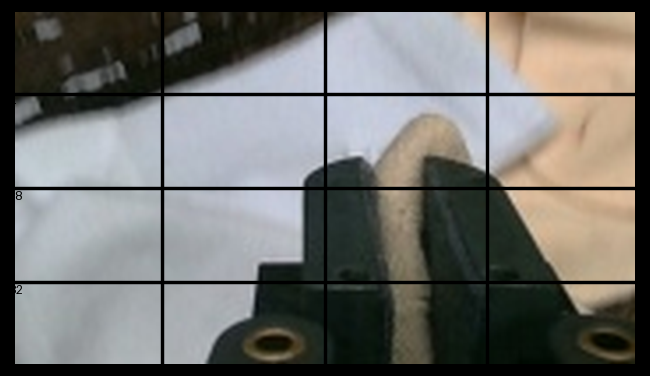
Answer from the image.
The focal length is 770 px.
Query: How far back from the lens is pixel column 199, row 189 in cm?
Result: Approx. 19.7 cm
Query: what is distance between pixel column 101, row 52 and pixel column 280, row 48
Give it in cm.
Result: Approx. 5.3 cm
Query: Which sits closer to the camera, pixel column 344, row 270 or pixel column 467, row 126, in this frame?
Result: Pixel column 344, row 270
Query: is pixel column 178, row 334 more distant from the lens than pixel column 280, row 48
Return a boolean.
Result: False
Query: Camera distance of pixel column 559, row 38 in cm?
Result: Approx. 21.7 cm
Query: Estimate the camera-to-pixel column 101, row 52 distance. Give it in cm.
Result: Approx. 21.2 cm
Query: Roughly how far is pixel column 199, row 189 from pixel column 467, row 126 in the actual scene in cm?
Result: Approx. 7.4 cm
